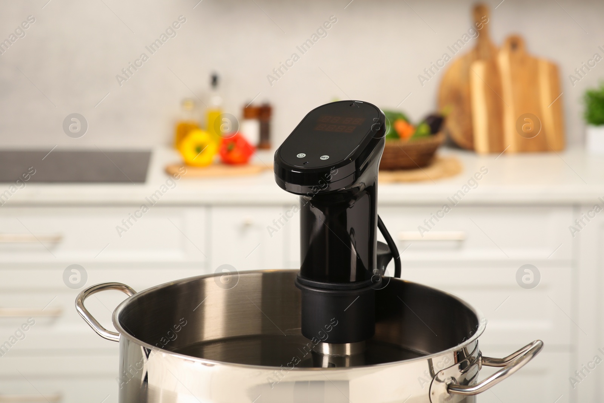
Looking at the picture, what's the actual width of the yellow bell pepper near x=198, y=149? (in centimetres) 7.8 cm
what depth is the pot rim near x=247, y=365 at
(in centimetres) 72.7 cm
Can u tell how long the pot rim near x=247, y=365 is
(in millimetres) 323 mm
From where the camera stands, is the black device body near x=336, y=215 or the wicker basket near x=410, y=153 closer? The black device body
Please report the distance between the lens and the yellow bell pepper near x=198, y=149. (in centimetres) 184.0 cm
